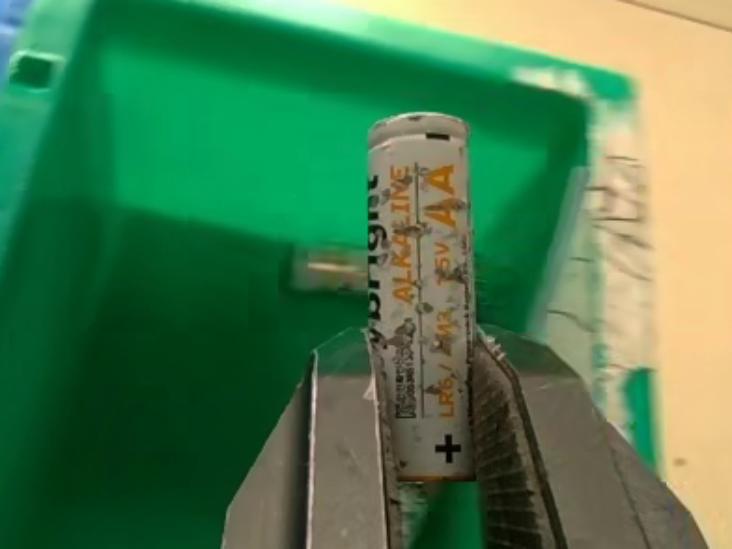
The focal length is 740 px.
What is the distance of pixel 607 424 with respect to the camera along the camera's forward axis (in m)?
0.07

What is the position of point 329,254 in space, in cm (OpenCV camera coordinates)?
(-1.1, -0.6, 21.9)

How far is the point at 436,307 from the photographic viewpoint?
0.306 ft

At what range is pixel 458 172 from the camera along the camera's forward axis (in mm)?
99

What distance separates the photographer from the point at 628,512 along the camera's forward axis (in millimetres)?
63

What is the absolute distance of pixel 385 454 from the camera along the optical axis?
68 millimetres

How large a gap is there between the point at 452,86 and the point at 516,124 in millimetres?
17

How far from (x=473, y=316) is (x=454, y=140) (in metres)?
0.02

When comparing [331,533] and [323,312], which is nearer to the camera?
[331,533]

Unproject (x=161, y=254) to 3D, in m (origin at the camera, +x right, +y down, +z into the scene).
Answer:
(-0.058, -0.006, 0.207)

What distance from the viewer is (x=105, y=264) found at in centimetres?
19.9

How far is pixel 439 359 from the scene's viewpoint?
92mm

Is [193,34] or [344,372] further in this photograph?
[193,34]

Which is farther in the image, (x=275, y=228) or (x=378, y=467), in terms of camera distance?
(x=275, y=228)

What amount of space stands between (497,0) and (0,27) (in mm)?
220

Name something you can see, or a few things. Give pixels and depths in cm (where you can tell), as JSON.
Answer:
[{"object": "held battery", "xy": [419, 294], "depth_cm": 9.4}, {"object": "green bin", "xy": [131, 413]}]

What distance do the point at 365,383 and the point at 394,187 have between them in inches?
1.23

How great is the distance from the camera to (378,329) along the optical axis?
3.64 inches
